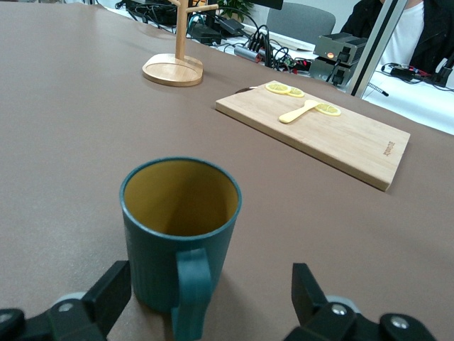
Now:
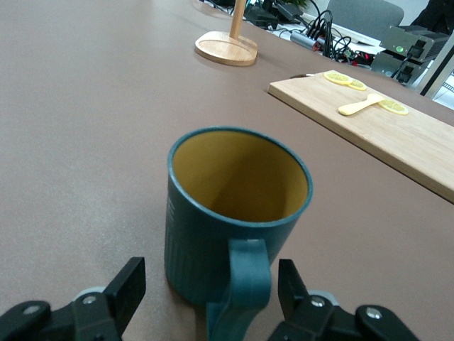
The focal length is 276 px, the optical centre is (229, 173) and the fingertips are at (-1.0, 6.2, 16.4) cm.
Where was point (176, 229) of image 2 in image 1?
[135, 250]
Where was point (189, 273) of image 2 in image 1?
[151, 285]
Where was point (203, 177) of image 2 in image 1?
[156, 201]
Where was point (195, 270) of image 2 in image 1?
[156, 282]
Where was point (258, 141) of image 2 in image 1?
[197, 165]
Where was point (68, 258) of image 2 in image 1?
[41, 293]
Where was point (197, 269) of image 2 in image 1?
[157, 281]
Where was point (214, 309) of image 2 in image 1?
[177, 313]
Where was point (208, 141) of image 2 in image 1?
[155, 171]
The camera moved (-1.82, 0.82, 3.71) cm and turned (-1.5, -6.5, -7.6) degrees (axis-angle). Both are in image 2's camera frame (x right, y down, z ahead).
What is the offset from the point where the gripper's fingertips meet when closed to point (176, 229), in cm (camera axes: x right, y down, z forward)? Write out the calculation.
In image 1: (135, 250)
Lens distortion: small, but the point shifts too little to triangulate reliably
Depth by eye ≈ 14.8 cm
Right of the camera = (x - centre x) × depth / focal length = (176 - 229) × 14.8 / 276 = -2.8 cm
Down from the camera = (y - centre y) × depth / focal length = (229 - 173) × 14.8 / 276 = 3.0 cm
From the fingertips = (right, down, depth) - fingertips = (-2.8, 3.0, 14.8) - (-1.0, 6.2, 16.4) = (-1.8, -3.2, -1.6) cm
Is that point where the fingertips would close? no
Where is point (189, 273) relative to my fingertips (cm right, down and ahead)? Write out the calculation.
In image 1: (151, 285)
Lens distortion: small
With the camera's turn undone = (151, 285) rotated by (1.5, 6.5, 7.6) degrees = (171, 265)
Parallax in x = 171 - 189 = -18 px
Pixels from centre = 171 - 229 = -58 px
Depth = (focal length × move right - pixels from centre × move ahead) / parallax = (276 × (-1.82) - (-58) × 3.71) / (-18) = (-502.32 - (-215.18)) / (-18) = -287.14 / (-18) = 16.0 cm
Right of the camera = (x - centre x) × depth / focal length = (189 - 229) × 16.0 / 276 = -2.3 cm
Down from the camera = (y - centre y) × depth / focal length = (273 - 173) × 16.0 / 276 = 5.8 cm
From the fingertips = (right, down, depth) - fingertips = (-2.3, 5.8, 16.0) - (-1.0, 6.2, 16.4) = (-1.3, -0.4, -0.4) cm
Is that point where the fingertips would close? yes
